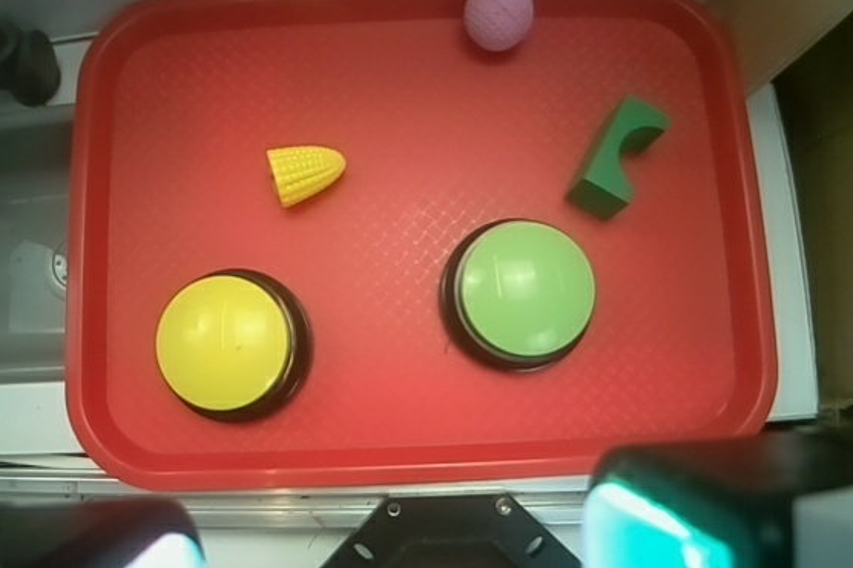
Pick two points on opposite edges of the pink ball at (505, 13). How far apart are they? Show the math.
Physical size: about 4.2 cm
Edges: (464, 13), (533, 13)
Size in pixels = 533 - 464 = 69 px
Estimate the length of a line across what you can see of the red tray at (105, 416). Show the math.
Physical size: about 43.0 cm
Edges: (69, 246), (759, 217)
Size in pixels = sqrt((759 - 69)^2 + (246 - 217)^2) = 691 px
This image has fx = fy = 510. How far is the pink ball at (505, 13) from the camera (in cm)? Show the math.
Depth = focal length * physical size / size in pixels = 510 * 4.2 / 69 = 31.0 cm
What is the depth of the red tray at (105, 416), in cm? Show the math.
Depth = focal length * physical size / size in pixels = 510 * 43.0 / 691 = 31.7 cm
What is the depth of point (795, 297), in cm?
32.7
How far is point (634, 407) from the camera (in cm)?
30.9
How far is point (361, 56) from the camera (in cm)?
32.2
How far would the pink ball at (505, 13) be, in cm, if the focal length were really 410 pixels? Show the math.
Depth = focal length * physical size / size in pixels = 410 * 4.2 / 69 = 25.0 cm
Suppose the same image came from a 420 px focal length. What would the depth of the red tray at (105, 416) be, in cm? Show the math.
Depth = focal length * physical size / size in pixels = 420 * 43.0 / 691 = 26.1 cm
